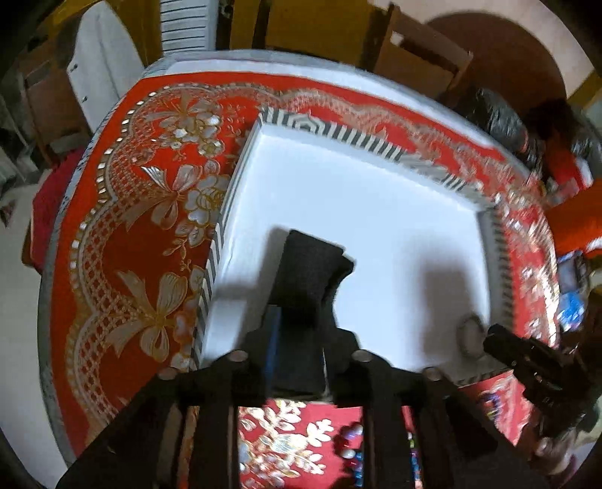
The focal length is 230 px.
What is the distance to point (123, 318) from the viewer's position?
134mm

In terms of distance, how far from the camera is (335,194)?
209 millimetres

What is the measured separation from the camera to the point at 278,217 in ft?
0.62

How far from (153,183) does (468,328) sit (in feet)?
1.17

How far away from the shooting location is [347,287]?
0.600 feet

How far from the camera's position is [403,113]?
0.31m

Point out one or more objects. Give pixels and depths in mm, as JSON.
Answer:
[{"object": "white tray", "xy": [376, 196], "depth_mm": 221}, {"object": "black cloth pouch", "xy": [309, 271], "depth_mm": 153}]

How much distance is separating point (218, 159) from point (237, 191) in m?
0.05

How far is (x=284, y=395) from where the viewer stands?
0.12 meters

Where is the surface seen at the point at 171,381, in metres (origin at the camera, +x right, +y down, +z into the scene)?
(-0.046, 0.045, 0.062)

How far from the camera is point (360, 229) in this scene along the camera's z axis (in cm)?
20.3

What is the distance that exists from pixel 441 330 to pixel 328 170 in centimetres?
19.7

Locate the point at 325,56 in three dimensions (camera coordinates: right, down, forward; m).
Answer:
(0.084, -0.682, 0.585)

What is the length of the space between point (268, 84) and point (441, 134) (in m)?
0.31

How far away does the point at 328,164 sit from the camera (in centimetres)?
21.9

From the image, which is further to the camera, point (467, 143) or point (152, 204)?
point (467, 143)

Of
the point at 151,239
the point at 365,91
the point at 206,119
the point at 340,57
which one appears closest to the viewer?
the point at 151,239

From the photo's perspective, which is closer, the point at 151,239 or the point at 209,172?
the point at 151,239
